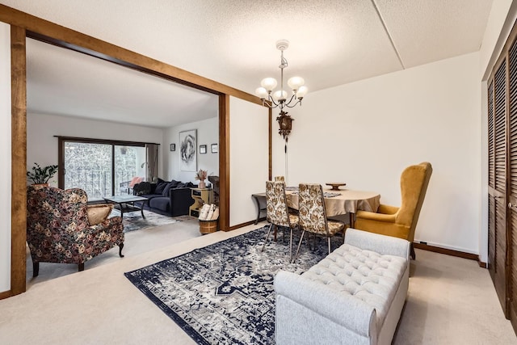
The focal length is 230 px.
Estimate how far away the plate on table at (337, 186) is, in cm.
366.4
